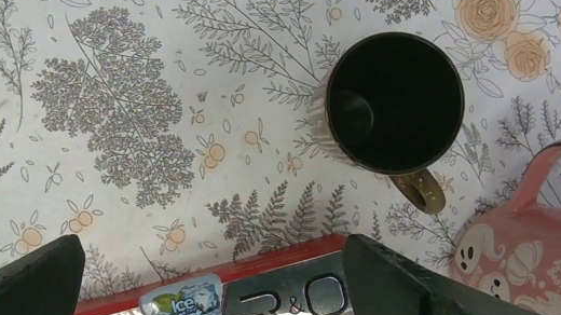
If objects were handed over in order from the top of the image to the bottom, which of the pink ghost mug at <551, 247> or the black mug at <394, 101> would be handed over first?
the black mug
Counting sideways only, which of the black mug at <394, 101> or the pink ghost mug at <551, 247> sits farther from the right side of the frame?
the black mug
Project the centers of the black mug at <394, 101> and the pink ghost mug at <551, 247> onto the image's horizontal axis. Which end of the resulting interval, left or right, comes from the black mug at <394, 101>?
left
